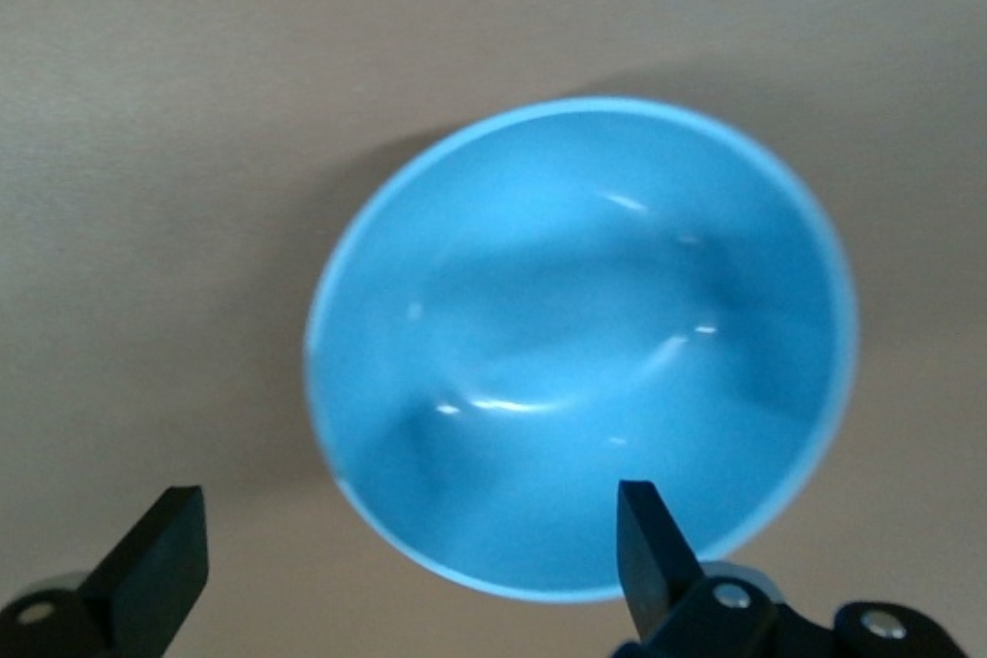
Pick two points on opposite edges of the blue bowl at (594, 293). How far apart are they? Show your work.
Actual size ≈ 13.2 cm
Opposite edges: (321, 441), (839, 251)
Apparent size = √((839 - 321)² + (441 - 251)²) = 552 px
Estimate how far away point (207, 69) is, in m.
0.198
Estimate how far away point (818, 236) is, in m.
0.163
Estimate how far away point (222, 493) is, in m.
0.232
